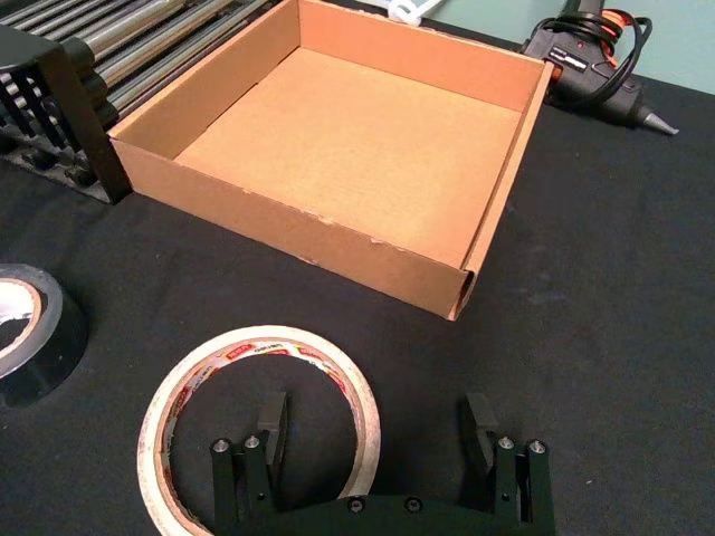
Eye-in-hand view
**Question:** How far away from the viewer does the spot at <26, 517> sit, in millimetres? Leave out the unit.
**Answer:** 156

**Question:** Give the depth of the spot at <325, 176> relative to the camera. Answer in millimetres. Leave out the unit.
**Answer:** 269

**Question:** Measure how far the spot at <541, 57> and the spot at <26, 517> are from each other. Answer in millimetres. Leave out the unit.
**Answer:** 380

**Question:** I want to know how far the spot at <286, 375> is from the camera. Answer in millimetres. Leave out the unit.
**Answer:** 193

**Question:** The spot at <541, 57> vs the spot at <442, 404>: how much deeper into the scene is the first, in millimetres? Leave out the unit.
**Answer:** 123

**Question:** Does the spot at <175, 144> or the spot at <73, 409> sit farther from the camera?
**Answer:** spot at <175, 144>

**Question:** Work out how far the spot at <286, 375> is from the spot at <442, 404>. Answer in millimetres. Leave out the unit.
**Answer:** 69

